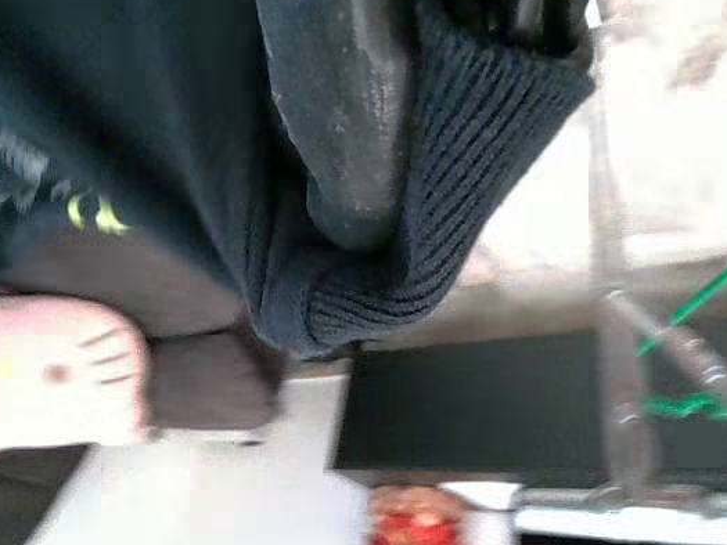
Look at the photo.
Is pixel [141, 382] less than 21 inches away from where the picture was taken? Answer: No.
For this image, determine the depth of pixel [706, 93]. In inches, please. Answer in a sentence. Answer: It's 33.8 inches away.
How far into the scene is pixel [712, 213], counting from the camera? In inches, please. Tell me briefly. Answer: 41.2 inches.
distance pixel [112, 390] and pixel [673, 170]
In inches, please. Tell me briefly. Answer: approx 41.6 inches
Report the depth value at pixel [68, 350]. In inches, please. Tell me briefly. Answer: About 35.6 inches.
